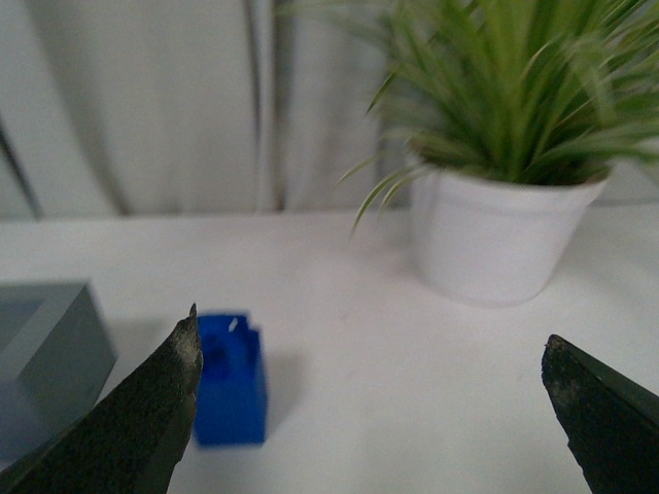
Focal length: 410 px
Query: For the fingers to point straight at the green plant @ [516, 92], how much horizontal and vertical travel is needed (mm)?
Result: right: 134 mm / up: 20 mm
Query: Give me the side offset to the round white pot @ [477, 237], measured from the fingertips. In mm, please.
Result: right: 120 mm
Query: How far does the camera sit from the round white pot @ [477, 237] (mm)?
Result: 357 mm
